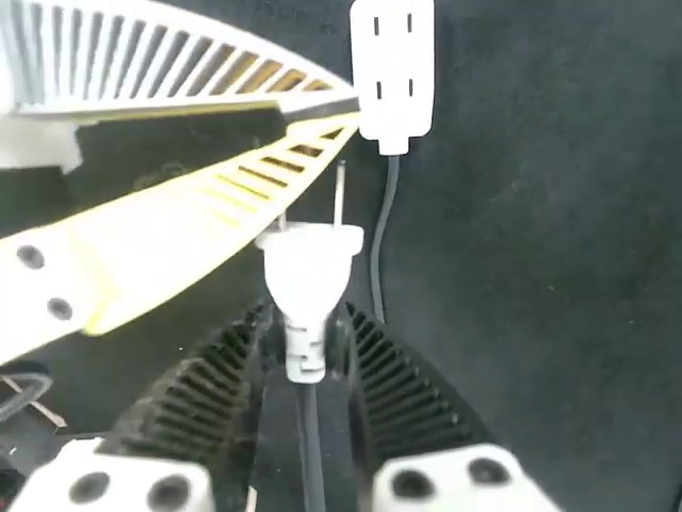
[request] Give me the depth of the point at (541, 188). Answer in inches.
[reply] 8.6 in
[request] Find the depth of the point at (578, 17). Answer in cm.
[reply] 18.9 cm
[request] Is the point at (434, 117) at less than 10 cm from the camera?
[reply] nope
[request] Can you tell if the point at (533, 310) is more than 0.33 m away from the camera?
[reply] nope
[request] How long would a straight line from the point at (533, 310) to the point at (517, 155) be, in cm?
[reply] 8.1 cm
